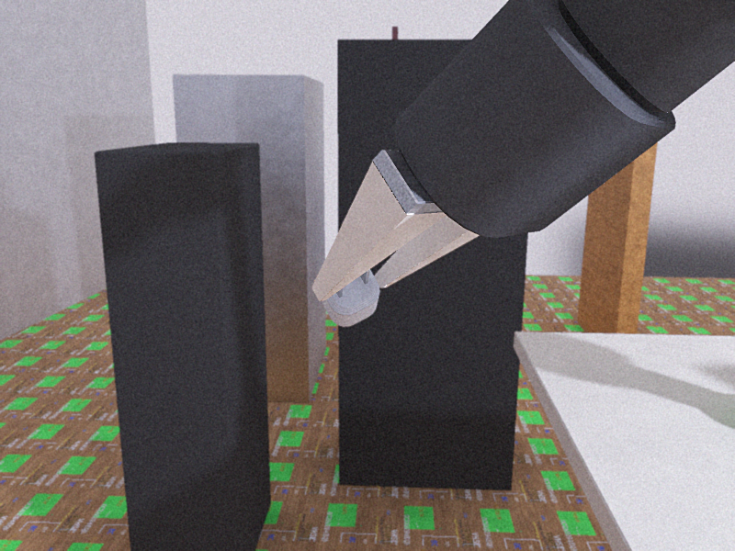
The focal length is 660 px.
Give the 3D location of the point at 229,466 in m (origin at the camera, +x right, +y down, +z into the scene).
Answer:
(-0.314, 0.433, 1.489)

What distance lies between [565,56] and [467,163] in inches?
1.61

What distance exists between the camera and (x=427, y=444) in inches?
81.09

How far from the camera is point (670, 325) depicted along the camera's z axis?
374.5cm

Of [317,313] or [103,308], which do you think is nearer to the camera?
[317,313]

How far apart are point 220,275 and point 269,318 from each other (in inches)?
49.38

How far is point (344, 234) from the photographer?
0.786 feet

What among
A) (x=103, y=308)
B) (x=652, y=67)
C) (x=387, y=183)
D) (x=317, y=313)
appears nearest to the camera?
(x=652, y=67)

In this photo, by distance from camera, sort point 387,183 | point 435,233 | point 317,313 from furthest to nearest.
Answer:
point 317,313 > point 435,233 > point 387,183

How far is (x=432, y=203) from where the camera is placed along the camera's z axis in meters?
0.21

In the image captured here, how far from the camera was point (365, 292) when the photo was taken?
0.928 feet

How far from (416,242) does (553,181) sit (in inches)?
3.74

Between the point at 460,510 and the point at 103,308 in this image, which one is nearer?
the point at 460,510

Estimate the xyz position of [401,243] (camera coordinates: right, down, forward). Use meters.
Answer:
(0.013, -0.012, 0.240)

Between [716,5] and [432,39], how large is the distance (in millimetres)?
1700

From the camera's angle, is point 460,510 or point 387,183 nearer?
point 387,183

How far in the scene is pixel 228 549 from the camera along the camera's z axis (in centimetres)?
154.0

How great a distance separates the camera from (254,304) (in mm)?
1717

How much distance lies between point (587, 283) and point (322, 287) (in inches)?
140.72

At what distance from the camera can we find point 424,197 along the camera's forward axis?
208mm

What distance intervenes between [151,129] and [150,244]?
396.0 centimetres

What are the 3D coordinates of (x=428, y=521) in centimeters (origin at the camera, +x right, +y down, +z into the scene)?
(18.0, 72.3, 193.0)

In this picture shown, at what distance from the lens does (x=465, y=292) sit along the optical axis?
1.94 meters
